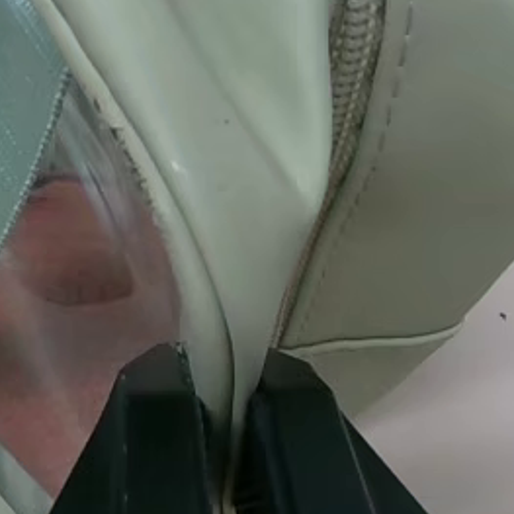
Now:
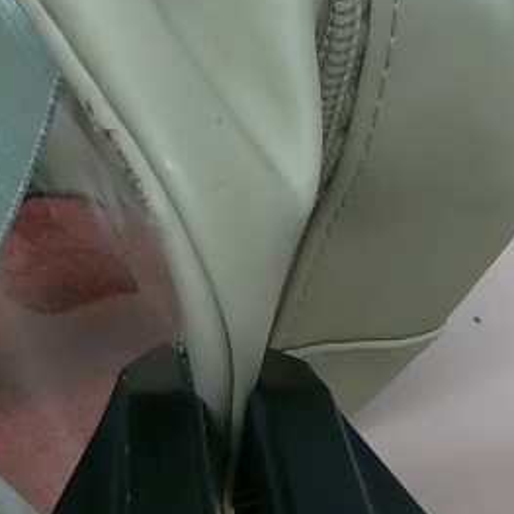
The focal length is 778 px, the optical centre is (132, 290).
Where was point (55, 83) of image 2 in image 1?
[63, 77]
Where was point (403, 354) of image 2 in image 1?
[418, 351]
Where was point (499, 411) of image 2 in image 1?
out of view
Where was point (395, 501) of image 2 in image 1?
on the gripper
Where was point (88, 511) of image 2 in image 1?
on the gripper
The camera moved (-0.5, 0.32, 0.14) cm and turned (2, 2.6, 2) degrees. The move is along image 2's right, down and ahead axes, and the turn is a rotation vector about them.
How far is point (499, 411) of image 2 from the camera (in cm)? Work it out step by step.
In image 1: out of view, so can't triangulate
Estimated depth ≈ 24.0 cm
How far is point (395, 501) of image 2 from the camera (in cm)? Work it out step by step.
In image 1: it moves with the camera, so can't triangulate
Estimated depth ≈ 6.8 cm
